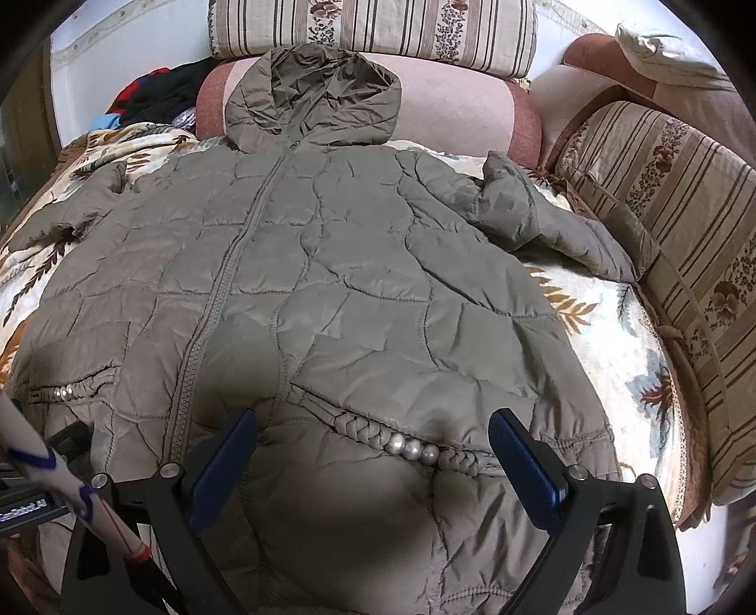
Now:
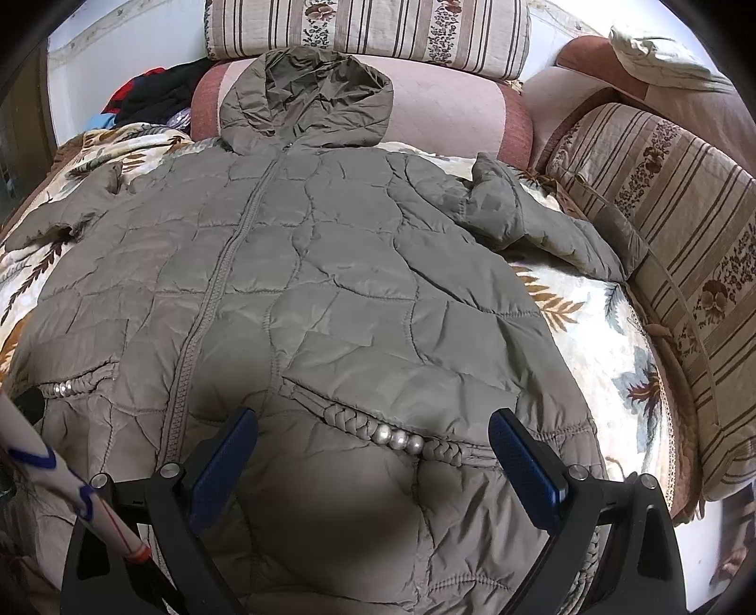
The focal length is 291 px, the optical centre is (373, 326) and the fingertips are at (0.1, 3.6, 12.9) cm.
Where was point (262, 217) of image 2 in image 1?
[269, 216]
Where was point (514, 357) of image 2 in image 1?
[531, 362]
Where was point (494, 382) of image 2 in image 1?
[512, 388]
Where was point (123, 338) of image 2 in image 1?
[125, 342]
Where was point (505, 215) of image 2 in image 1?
[519, 214]
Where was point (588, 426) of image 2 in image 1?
[605, 433]
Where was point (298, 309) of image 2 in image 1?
[308, 311]
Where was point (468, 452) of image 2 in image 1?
[484, 461]
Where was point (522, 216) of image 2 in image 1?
[536, 216]
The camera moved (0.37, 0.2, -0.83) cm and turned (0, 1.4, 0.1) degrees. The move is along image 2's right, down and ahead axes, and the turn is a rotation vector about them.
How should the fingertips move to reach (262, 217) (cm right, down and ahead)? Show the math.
In image 1: (269, 216)
Lens distortion: too large to triangulate
Depth by eye ≈ 25.7 cm
Right of the camera ≈ -11.0 cm
Down from the camera ≈ -10.7 cm
From the fingertips = (right, down, depth) − fingertips = (-11.0, -10.7, 25.7) − (0.1, 3.6, 12.9) = (-11.1, -14.3, 12.8) cm
Would closing now pinch that exact spot? no
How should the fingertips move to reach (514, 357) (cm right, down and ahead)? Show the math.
In image 1: (531, 362)
Lens distortion: too large to triangulate
Depth by eye ≈ 17.9 cm
Right of the camera ≈ 9.5 cm
Down from the camera ≈ 2.1 cm
From the fingertips = (right, down, depth) − fingertips = (9.5, 2.1, 17.9) − (0.1, 3.6, 12.9) = (9.4, -1.5, 5.0) cm
Would closing now pinch that exact spot? no
